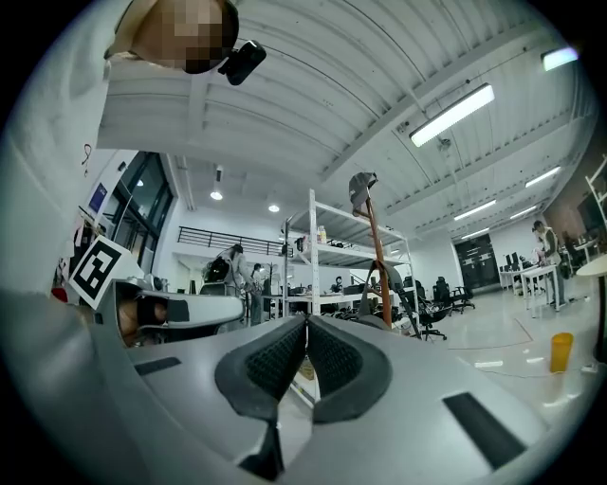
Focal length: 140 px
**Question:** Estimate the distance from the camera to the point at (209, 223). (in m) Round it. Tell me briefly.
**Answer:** Close to 5.9 meters.

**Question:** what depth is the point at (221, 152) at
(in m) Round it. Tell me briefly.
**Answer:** Estimated at 1.5 meters.

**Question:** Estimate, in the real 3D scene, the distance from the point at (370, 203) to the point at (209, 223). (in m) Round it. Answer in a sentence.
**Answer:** It comes to 7.2 meters.

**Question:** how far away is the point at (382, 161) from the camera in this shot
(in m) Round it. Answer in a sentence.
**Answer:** The depth is 1.9 meters.

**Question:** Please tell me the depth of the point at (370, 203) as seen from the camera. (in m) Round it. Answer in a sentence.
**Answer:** The depth is 0.7 meters.

